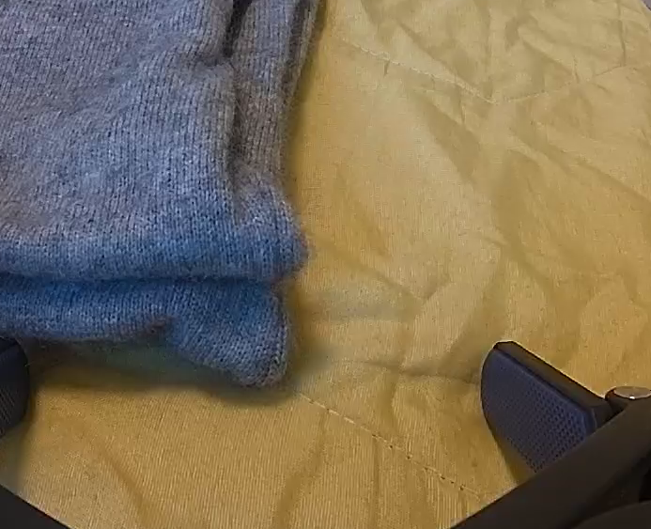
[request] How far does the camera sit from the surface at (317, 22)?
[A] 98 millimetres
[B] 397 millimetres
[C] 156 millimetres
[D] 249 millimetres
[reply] [D]
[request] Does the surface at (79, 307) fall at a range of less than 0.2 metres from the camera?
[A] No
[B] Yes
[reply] [B]
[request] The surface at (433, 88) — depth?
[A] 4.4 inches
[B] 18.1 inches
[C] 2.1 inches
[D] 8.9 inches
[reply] [D]
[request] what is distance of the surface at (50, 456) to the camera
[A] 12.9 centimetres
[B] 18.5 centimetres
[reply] [A]
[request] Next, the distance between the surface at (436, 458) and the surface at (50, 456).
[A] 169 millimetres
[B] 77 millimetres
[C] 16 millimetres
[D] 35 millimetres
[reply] [B]
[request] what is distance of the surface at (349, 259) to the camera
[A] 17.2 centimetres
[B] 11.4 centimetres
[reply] [A]
